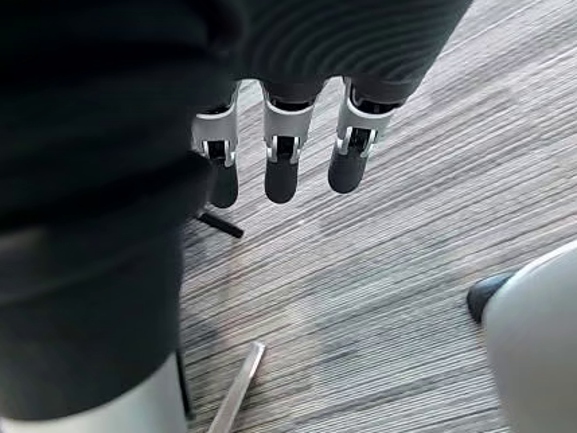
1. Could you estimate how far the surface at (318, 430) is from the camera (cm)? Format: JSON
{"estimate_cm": 61.6}
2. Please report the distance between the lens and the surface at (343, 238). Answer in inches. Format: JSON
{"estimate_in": 25.4}
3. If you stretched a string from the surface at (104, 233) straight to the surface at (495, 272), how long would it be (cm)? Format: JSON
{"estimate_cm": 58.2}
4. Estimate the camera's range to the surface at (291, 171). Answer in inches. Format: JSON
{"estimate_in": 6.7}
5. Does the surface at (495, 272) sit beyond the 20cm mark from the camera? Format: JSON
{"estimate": true}
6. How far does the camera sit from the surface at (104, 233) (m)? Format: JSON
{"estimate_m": 0.050}
